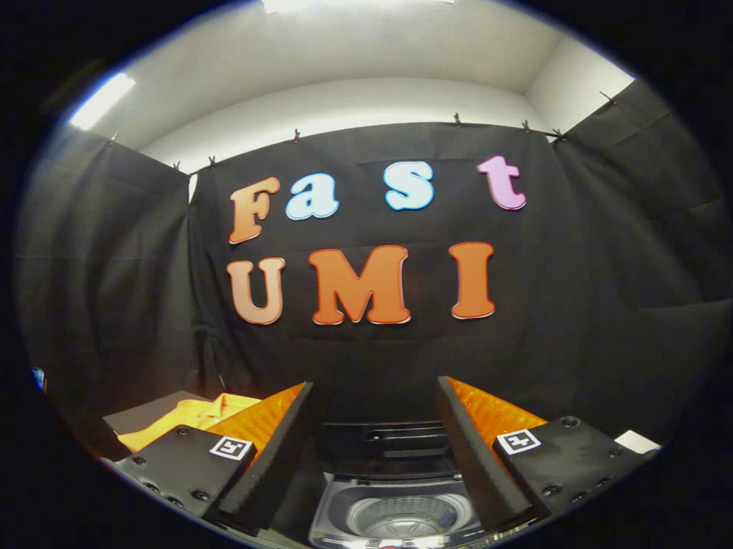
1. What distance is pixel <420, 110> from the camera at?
1021 mm, roughly.
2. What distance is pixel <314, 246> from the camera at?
948 mm, roughly.
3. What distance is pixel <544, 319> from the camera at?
772 mm, roughly.
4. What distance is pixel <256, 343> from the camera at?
971 mm, roughly.
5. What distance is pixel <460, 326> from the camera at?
836 mm, roughly.
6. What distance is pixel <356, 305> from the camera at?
902 mm, roughly.
